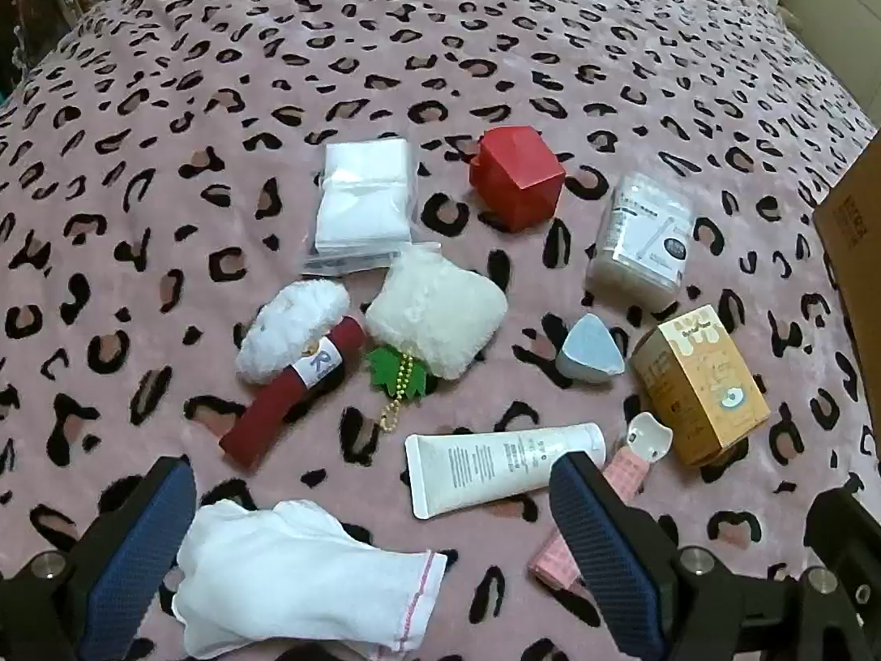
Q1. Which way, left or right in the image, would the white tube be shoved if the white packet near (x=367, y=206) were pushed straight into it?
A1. right

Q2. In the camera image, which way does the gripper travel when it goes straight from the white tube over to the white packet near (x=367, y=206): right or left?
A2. left

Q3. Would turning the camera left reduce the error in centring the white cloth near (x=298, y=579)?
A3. yes

